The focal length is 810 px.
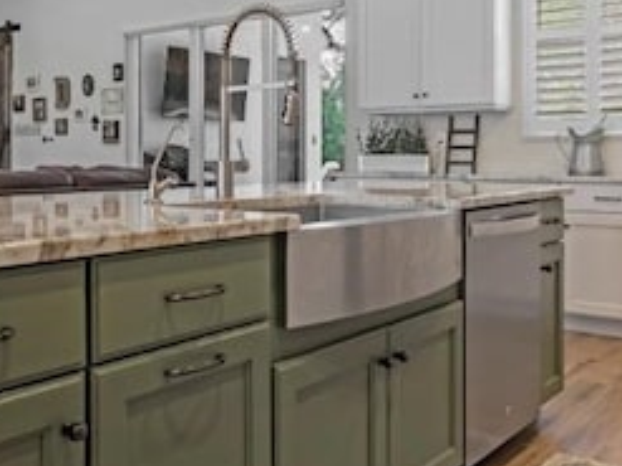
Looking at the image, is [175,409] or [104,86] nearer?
[175,409]

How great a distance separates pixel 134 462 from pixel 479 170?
14.6 ft

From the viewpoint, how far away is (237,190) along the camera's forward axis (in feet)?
8.50

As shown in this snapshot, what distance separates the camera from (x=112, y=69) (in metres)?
7.90

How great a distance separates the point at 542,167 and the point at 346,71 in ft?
5.52

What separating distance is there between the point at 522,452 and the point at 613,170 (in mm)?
2673

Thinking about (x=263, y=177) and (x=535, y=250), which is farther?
(x=263, y=177)

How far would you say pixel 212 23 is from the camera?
283 inches

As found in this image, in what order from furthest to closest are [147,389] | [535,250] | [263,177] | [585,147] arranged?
[263,177] > [585,147] > [535,250] > [147,389]

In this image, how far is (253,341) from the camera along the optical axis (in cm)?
167

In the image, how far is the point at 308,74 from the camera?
21.8ft

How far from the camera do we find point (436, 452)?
7.83 ft

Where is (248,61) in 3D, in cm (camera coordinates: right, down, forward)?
(-57, -154, 714)

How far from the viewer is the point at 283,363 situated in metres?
1.75

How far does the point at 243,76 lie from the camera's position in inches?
281

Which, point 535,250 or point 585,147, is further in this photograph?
point 585,147

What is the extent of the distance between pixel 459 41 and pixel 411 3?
17.8 inches

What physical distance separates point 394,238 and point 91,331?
91cm

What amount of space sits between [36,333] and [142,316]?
8.7 inches

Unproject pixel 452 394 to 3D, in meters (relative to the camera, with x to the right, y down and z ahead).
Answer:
(0.41, 0.46, 2.46)

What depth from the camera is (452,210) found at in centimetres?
238

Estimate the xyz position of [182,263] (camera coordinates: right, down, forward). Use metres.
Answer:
(-0.24, 0.05, 1.50)

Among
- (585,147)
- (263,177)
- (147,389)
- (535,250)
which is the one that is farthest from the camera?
(263,177)
